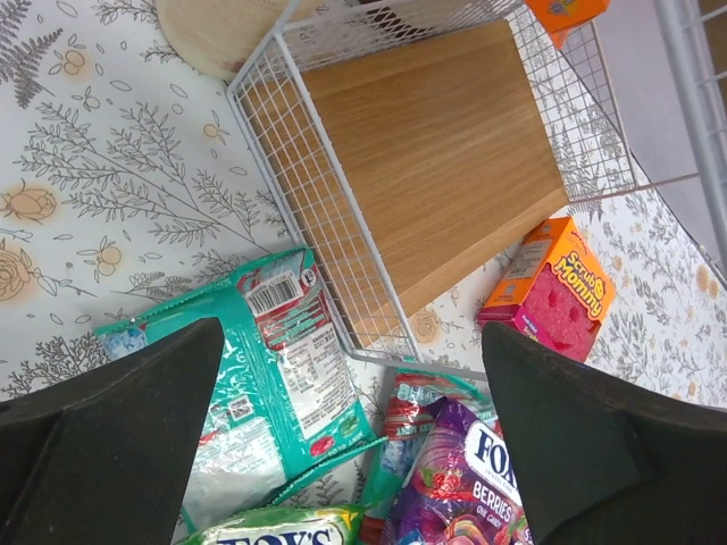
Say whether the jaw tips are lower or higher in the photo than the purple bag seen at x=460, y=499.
Higher
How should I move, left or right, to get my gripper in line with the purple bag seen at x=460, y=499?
right
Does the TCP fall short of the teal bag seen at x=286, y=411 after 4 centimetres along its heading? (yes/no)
No
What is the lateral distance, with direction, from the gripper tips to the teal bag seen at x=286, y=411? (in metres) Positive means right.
-0.040
